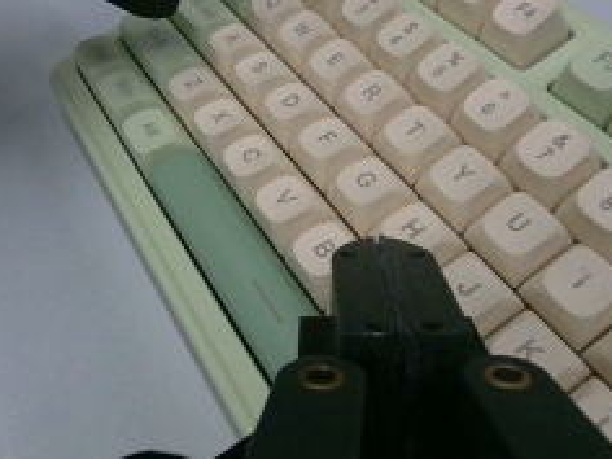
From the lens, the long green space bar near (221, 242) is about 14.4 centimeters away.
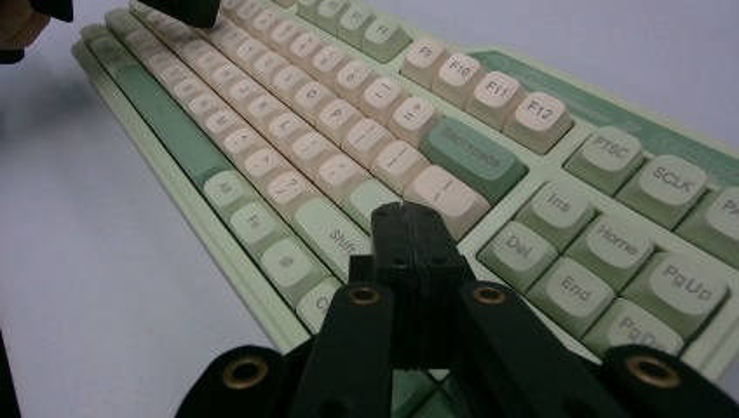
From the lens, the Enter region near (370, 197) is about 13.9 centimeters away.
